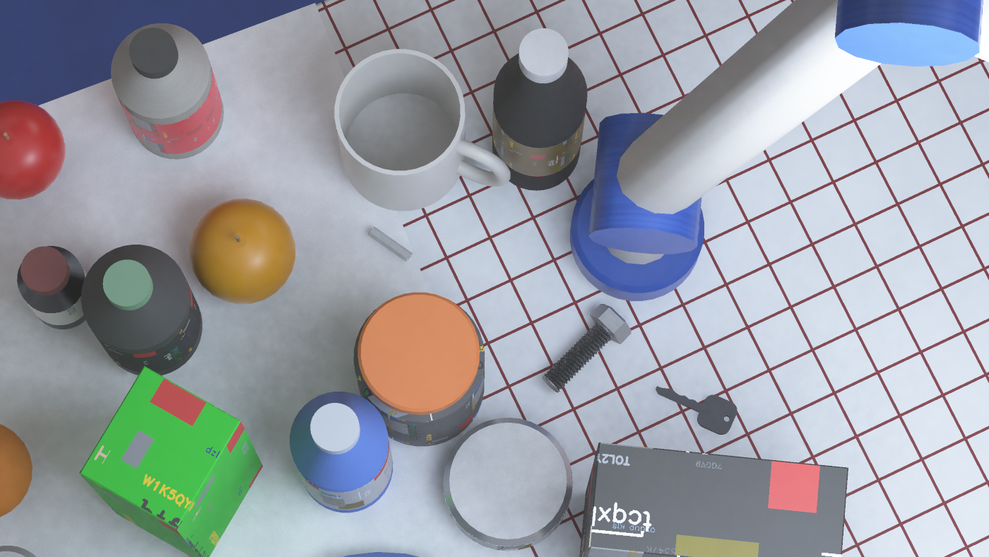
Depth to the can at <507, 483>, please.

1.92 meters, roughly.

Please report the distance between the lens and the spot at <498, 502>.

That's 1.91 meters.

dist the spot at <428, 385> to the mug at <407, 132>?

roughly 0.23 meters

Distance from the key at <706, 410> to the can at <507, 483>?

Best guess: 0.15 meters.

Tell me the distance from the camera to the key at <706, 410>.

Somewhere near 1.96 meters.

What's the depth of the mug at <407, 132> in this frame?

The mug at <407, 132> sits about 2.00 meters away.

